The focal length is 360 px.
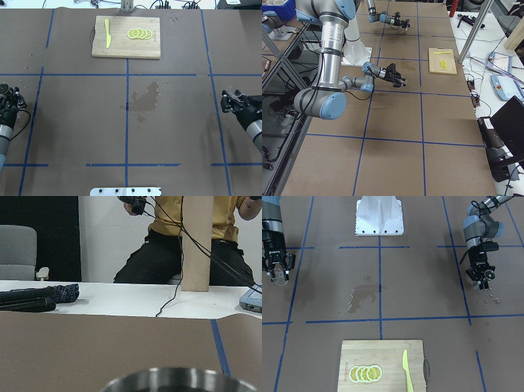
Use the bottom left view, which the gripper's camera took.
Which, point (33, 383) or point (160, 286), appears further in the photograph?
point (160, 286)

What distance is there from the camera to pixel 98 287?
128.6 cm

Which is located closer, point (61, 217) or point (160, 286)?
point (160, 286)

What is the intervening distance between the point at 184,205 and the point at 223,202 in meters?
0.48

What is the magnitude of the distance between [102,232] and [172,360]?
209.4 cm

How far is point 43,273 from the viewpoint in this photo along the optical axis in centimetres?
222.9

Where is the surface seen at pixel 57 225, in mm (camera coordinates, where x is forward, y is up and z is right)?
(2370, 437, -467)

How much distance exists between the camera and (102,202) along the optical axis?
7.999 feet

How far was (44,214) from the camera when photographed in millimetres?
2355

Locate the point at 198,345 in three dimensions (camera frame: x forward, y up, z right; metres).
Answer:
(0.520, -0.075, 0.097)

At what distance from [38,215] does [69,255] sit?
0.31m

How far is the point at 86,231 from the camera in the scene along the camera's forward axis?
249.5 cm

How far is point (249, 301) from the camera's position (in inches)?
40.04

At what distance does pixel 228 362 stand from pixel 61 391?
214 millimetres

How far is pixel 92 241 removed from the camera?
2.51 m

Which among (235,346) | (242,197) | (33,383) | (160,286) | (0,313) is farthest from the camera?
(242,197)

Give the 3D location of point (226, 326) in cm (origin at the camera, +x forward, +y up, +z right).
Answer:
(59.1, -5.4, 15.7)

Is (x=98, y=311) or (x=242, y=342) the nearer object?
(x=242, y=342)

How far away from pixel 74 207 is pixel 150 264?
3.340 ft

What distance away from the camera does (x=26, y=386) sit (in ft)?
1.35

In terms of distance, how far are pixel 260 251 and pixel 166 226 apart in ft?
3.48

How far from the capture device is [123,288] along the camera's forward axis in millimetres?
1283

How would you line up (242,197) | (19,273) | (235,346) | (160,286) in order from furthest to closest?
1. (19,273)
2. (242,197)
3. (160,286)
4. (235,346)
